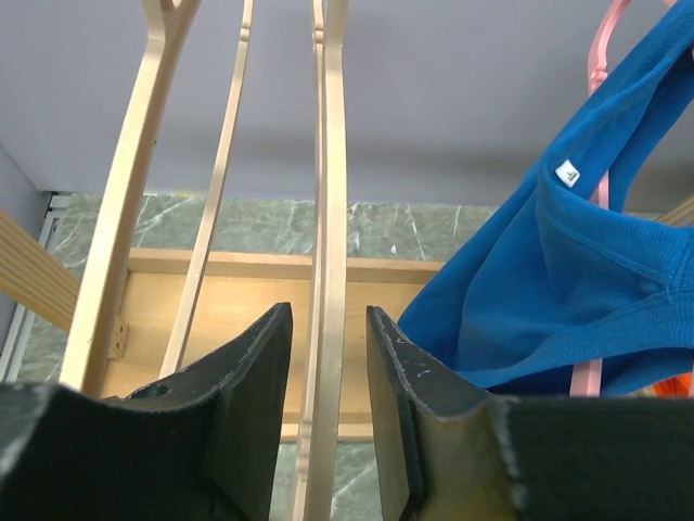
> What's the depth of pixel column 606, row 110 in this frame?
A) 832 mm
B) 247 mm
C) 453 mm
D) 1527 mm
B
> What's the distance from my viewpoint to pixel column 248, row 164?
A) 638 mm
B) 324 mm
A
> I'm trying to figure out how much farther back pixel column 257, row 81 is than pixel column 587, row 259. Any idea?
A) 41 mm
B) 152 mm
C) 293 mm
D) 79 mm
C
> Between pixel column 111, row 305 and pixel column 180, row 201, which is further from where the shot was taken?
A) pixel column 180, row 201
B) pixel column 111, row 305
A
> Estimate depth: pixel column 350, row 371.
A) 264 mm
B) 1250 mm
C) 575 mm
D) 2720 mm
C
